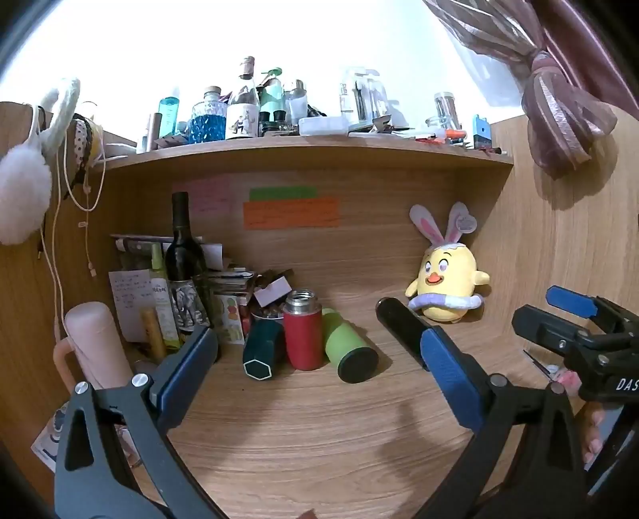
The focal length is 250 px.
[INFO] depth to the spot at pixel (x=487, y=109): 421 millimeters
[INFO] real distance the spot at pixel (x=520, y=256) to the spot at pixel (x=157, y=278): 676 millimeters
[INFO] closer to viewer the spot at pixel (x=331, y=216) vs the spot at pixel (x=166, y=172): The spot at pixel (x=166, y=172)
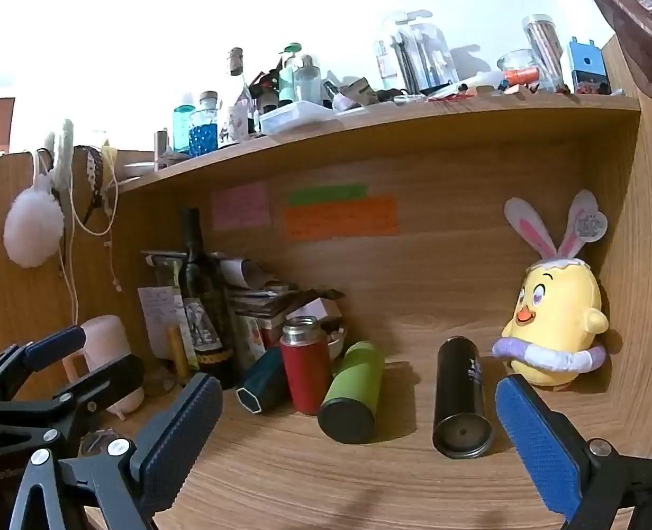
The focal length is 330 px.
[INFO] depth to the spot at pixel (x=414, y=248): 534 millimeters
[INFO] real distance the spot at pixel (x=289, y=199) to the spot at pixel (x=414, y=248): 247 millimeters
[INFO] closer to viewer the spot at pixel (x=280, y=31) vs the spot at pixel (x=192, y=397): The spot at pixel (x=192, y=397)
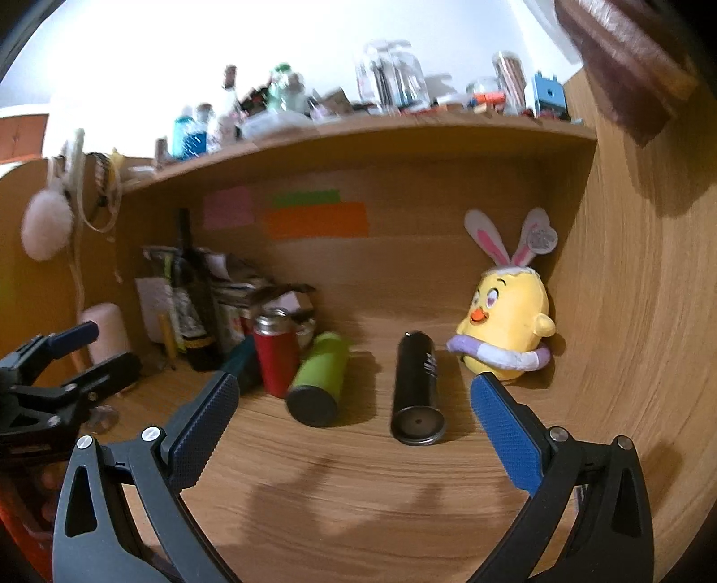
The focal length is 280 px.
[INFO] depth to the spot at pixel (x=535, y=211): 375 millimeters
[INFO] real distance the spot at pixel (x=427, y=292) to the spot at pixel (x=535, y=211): 253 millimeters
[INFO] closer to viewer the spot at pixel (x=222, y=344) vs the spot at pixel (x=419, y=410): The spot at pixel (x=419, y=410)
